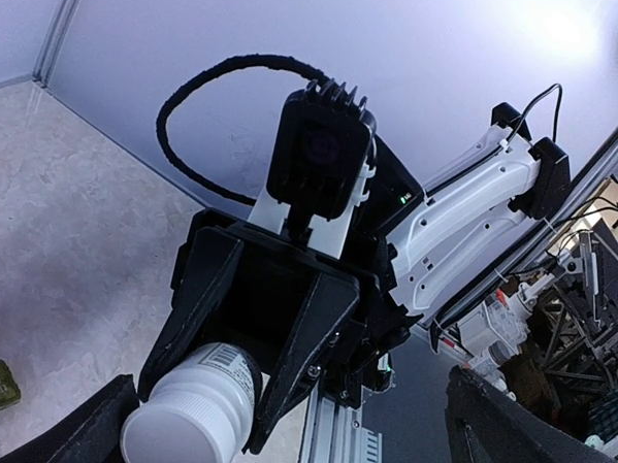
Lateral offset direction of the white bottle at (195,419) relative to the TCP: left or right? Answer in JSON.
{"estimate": "left"}
